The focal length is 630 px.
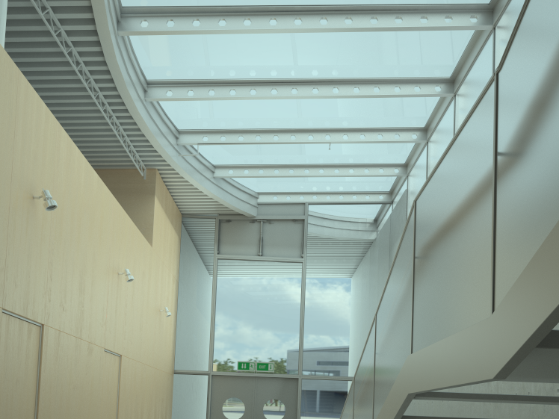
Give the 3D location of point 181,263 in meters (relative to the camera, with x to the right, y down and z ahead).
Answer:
(-2.18, 1.20, 14.41)

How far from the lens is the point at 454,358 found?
9.35 feet

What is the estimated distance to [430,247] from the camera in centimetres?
364

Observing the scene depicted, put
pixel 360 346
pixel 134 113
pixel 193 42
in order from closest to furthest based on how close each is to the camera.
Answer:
pixel 193 42 → pixel 134 113 → pixel 360 346

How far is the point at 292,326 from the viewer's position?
1397cm

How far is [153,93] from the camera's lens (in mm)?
9954

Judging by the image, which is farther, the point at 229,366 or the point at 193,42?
the point at 229,366

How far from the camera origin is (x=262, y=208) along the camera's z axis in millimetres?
14823

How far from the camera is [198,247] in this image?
1453 centimetres

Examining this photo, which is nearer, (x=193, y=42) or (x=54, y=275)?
(x=54, y=275)

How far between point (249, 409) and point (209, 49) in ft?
25.1

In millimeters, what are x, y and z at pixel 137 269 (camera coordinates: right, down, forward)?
(-2262, 957, 10249)

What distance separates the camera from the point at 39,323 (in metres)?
6.17

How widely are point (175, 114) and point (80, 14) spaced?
3.59 metres

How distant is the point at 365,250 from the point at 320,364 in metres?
2.79

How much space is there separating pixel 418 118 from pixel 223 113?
3.23 m

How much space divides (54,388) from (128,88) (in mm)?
4236

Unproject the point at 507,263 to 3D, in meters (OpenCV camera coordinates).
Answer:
(0.84, 0.19, 2.36)

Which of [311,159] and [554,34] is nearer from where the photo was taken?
[554,34]

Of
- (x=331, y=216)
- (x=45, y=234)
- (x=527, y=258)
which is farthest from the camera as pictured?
(x=331, y=216)

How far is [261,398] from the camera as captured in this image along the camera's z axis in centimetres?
1351

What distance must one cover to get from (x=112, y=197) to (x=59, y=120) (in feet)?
5.88

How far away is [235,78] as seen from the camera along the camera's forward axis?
390 inches
